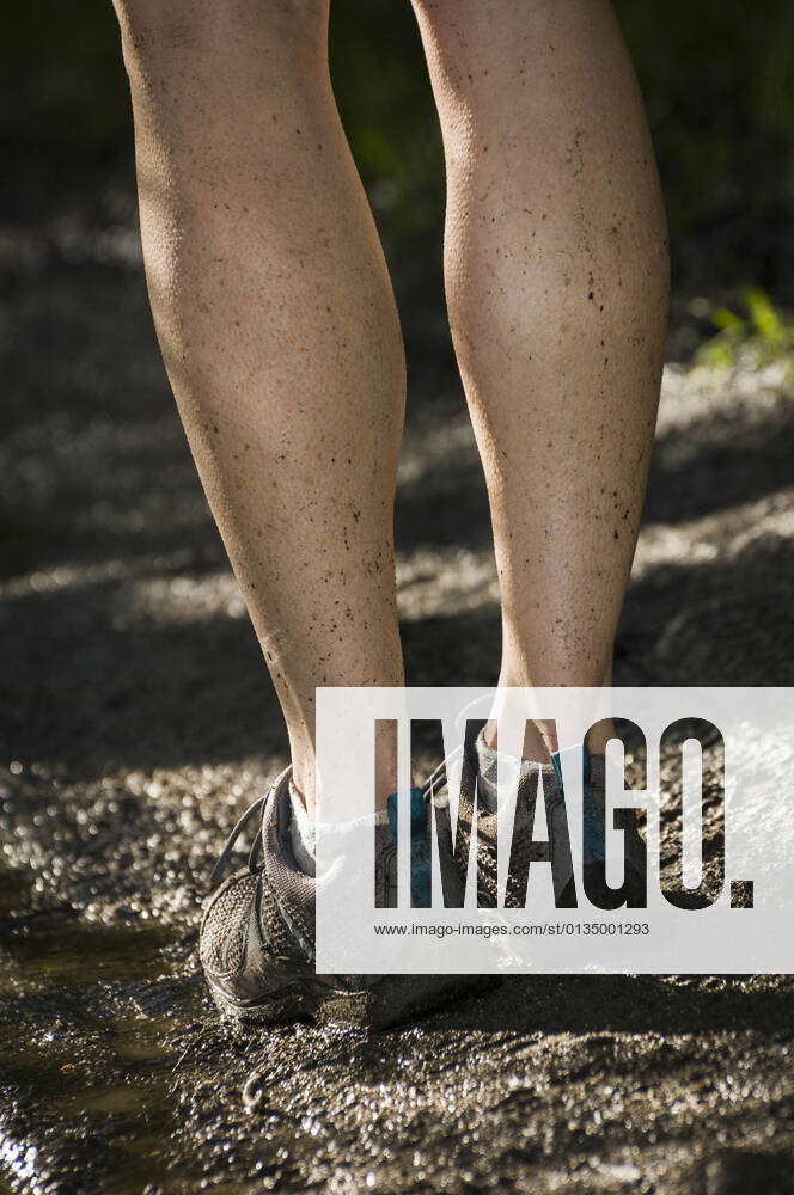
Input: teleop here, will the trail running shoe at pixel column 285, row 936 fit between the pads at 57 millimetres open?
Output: No.
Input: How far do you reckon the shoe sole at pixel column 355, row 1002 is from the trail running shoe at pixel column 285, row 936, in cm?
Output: They're about 4.9 centimetres apart.
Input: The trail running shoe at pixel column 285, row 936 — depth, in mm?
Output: Roughly 1011 millimetres.
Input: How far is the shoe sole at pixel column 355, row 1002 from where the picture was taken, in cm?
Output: About 99.1 centimetres.
